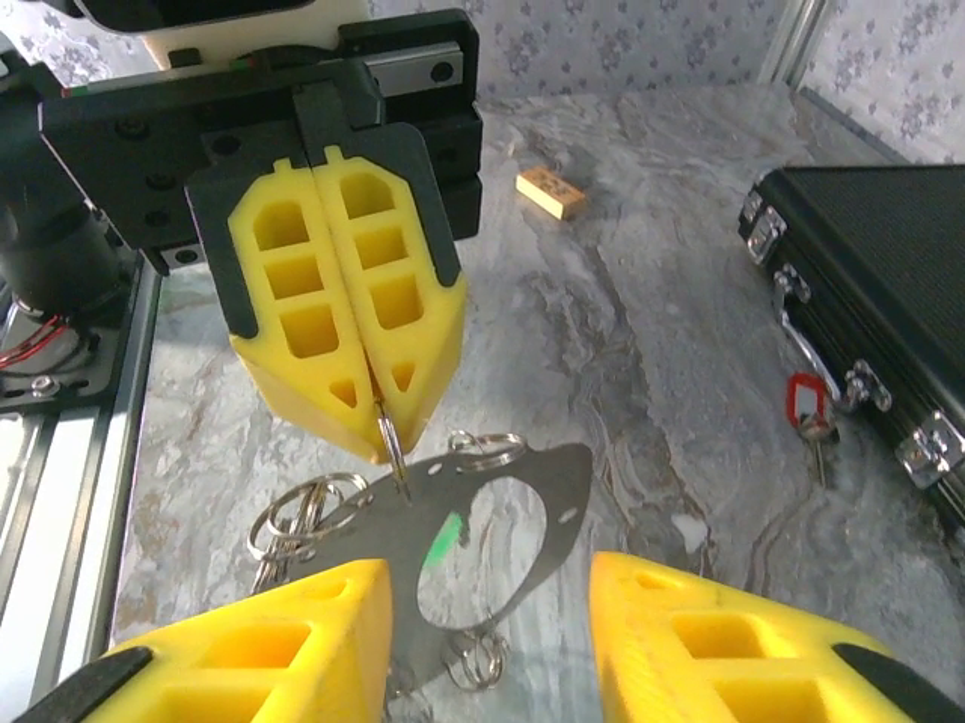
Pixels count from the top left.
Would a small leftward shift of the gripper, as seen by the wrist camera, take it toward or away from the latch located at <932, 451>?
=> away from
If the two vertical halves of the frame changed places, would the latch be found to the right of the centre line?
=> no
If the red plastic tag located at <808, 399> were pushed to the left in the image, would it end up nearer the photo's centre?
=> yes
Would turning the camera left swing it away from or toward the red plastic tag located at <808, 399>?
=> away from
